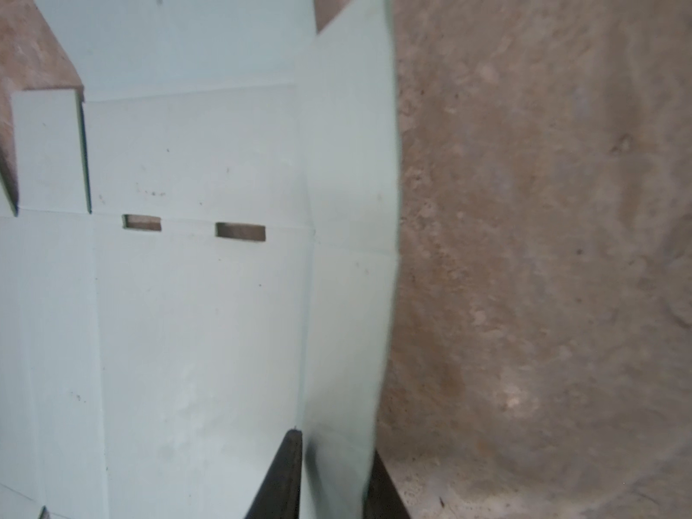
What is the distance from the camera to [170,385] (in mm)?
109

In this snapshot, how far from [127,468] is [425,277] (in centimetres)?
14.8

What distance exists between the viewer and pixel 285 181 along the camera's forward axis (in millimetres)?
96

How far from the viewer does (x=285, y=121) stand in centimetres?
9.4

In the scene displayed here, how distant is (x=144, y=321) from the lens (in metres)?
0.109

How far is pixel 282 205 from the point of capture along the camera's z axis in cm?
9.7

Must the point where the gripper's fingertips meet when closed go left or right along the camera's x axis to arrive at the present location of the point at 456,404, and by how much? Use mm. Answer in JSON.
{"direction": "right", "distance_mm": 45}

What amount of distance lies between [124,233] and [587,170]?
0.152 m

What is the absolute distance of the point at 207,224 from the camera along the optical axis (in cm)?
10.1

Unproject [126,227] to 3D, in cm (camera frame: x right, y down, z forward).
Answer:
(-8.7, -1.2, 10.8)

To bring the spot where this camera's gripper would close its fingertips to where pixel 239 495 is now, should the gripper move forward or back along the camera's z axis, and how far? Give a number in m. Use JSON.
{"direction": "forward", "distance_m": 0.017}

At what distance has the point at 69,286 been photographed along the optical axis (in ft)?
0.376

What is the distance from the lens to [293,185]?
0.314ft

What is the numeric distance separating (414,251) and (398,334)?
1.02 inches

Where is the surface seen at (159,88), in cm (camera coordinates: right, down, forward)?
(-6.6, -5.6, 10.1)

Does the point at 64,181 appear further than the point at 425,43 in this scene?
Yes

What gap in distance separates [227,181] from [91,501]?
0.512ft

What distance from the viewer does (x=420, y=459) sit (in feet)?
0.323

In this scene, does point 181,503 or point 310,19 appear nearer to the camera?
point 310,19

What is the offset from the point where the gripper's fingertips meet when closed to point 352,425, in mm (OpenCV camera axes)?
(11, -3, 8)

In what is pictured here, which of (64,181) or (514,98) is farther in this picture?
(64,181)

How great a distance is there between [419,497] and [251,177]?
118 millimetres

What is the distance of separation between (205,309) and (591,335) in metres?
0.123

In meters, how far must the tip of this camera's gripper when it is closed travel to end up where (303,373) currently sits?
0.022

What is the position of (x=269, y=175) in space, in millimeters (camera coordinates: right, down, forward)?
(-26, -26, 96)
